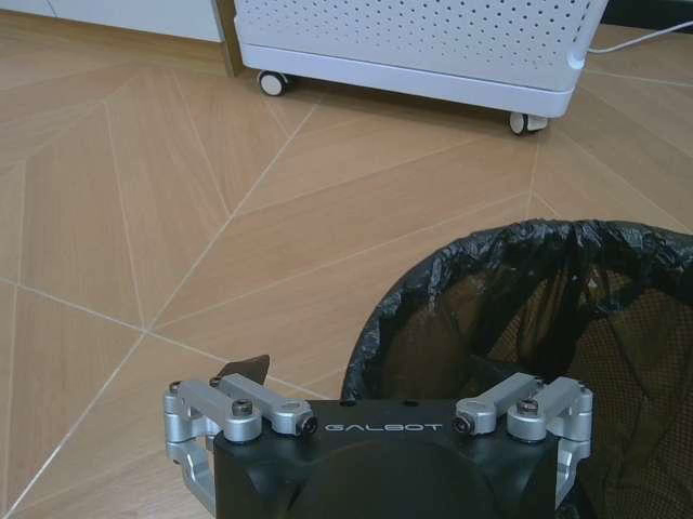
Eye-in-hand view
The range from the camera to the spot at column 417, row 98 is 80 cm.
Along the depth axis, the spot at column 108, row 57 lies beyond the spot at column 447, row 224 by 34 cm.
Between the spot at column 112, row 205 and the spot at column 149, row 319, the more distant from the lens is the spot at column 112, row 205.
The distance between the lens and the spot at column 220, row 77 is 88 cm.
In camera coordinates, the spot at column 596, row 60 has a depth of 88 cm.
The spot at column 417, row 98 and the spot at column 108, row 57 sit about 70 cm from each other.
